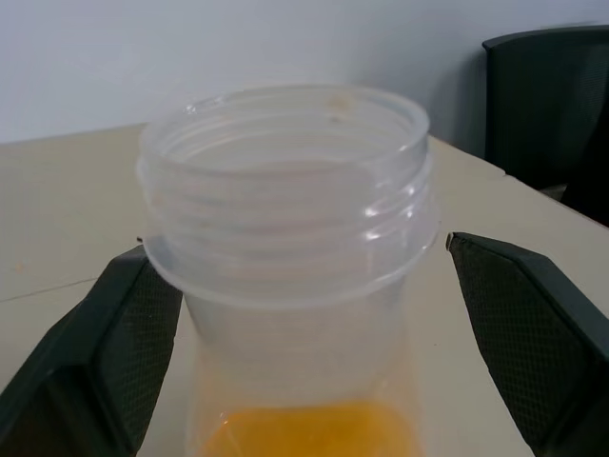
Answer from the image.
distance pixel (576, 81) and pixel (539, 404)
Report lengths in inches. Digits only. 37.1
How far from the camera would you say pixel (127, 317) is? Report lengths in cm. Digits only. 6.4
